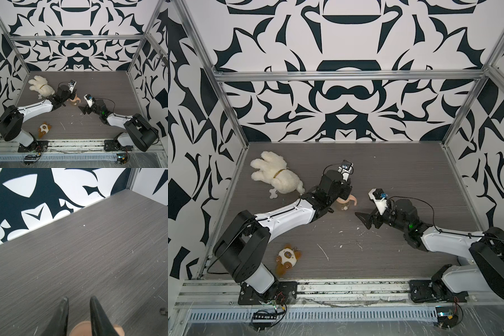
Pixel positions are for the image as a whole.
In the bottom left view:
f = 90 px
point [74, 299] distance from viewpoint	0.248 m
point [18, 221] / point [74, 299] distance	0.372 m
farther of point [18, 221] and point [113, 261]	point [18, 221]
